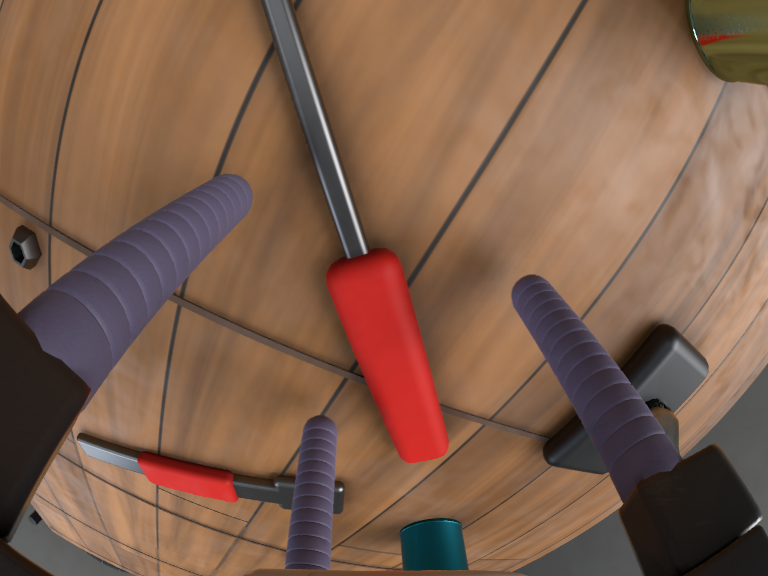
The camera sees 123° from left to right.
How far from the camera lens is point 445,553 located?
22.8 centimetres

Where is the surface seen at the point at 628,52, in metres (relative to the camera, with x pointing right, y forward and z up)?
(0.102, 0.101, 0.098)

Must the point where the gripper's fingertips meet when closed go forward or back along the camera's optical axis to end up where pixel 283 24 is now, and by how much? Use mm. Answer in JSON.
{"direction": "back", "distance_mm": 49}

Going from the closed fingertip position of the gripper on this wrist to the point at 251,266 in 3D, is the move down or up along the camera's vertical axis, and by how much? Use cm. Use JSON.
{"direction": "up", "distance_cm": 2.0}

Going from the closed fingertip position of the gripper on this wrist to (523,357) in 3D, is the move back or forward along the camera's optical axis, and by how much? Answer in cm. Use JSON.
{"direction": "forward", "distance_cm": 3.2}

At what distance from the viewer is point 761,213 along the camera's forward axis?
13.4cm

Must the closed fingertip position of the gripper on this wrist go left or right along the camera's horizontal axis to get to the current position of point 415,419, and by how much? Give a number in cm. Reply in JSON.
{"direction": "right", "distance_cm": 2.4}

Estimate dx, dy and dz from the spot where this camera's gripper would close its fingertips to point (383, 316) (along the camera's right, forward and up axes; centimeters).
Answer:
(0.8, -0.4, 0.0)

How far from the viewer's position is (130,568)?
17.91 inches

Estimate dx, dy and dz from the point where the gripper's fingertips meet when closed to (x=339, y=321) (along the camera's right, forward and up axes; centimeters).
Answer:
(-1.1, 1.8, -0.4)

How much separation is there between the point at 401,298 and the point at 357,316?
0.02 m

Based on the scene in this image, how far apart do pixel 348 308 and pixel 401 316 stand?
0.02 metres

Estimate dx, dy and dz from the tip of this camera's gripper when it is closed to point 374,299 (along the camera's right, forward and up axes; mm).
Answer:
(5, -8, 6)

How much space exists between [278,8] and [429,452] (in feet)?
0.69

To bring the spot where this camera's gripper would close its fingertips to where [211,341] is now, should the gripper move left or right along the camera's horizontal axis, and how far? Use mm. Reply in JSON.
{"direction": "left", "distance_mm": 77}

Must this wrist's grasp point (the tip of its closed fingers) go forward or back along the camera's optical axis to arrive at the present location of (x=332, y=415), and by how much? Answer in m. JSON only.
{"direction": "forward", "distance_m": 0.047}

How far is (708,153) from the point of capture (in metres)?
0.12

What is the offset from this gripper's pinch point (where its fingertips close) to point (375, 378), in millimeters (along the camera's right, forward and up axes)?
(5, 11, -29)

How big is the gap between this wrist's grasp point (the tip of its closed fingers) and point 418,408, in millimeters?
57

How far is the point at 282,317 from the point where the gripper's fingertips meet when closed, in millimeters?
40
